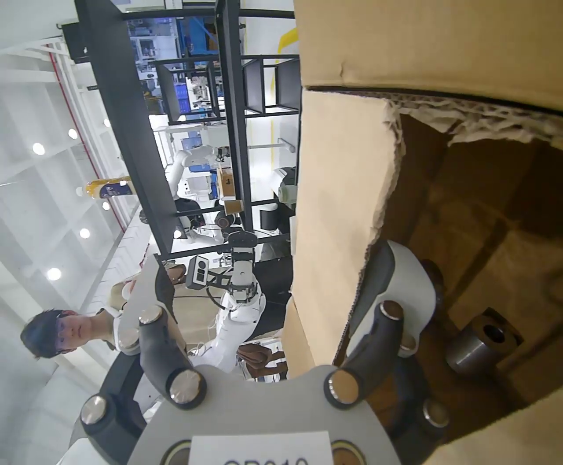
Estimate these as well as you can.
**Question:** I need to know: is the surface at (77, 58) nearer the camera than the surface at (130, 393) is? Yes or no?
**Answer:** no

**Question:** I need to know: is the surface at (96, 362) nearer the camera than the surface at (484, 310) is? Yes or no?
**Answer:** no

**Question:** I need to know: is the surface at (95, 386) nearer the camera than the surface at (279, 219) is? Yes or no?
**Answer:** no

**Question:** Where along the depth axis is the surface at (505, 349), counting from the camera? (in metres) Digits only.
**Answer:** 0.16

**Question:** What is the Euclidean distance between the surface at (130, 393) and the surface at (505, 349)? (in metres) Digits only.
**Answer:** 0.25

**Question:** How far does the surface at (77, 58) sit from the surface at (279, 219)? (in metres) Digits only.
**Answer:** 3.87

